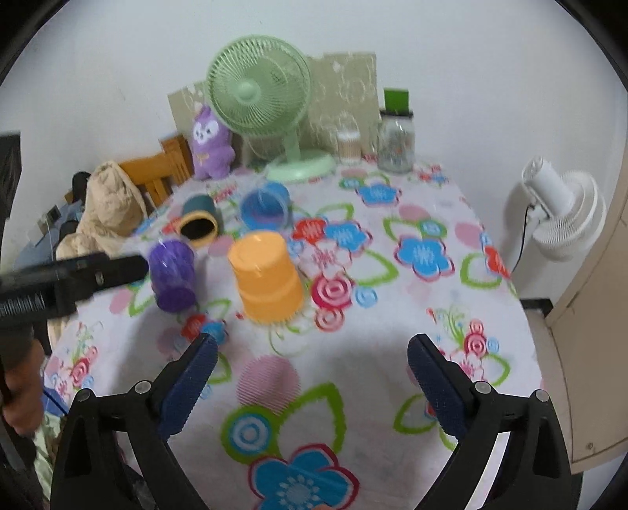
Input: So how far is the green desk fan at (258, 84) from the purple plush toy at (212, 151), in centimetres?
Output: The distance is about 27.2 centimetres.
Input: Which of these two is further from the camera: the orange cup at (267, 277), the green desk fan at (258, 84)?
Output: Farther: the green desk fan
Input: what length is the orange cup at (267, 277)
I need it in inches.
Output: It comes to about 3.6 inches.
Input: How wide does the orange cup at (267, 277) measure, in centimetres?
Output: 5.5 centimetres, roughly.
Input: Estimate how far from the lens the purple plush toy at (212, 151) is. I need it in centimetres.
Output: 53.2 centimetres or so.
